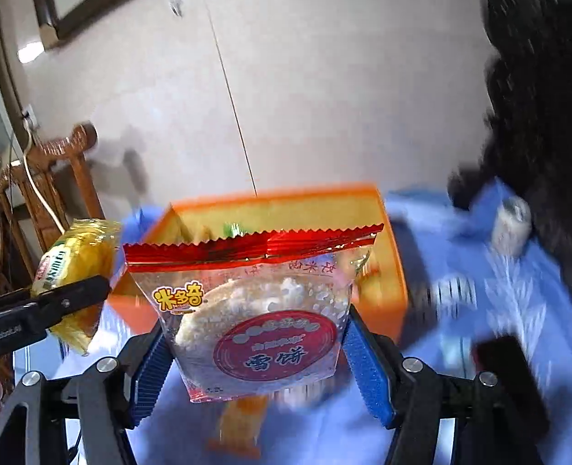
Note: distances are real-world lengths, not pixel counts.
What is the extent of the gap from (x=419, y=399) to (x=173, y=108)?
58.8 centimetres

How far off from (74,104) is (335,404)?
2.683 feet

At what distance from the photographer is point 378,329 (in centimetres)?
24.9

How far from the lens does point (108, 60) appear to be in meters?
0.44

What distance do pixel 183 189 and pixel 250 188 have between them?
0.17m

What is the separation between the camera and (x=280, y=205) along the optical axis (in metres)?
0.43

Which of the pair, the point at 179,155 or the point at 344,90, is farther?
the point at 179,155

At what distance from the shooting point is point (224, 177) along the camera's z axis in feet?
1.91

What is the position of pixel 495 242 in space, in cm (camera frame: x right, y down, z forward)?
(34.1, 1.4, 36.4)

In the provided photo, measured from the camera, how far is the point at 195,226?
0.47 m

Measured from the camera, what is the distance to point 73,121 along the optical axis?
21.29 inches

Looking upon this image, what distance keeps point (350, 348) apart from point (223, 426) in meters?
0.23

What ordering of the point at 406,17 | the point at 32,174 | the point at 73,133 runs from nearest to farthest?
the point at 406,17, the point at 73,133, the point at 32,174

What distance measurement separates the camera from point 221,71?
0.44 m

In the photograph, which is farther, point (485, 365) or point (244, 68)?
point (244, 68)

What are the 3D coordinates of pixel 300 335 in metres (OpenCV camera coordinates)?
(0.006, 0.039, 0.102)

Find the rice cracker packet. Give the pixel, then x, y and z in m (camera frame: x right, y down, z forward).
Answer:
(254,314), at (-0.010, 0.027, 0.091)

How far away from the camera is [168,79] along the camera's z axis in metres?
0.46
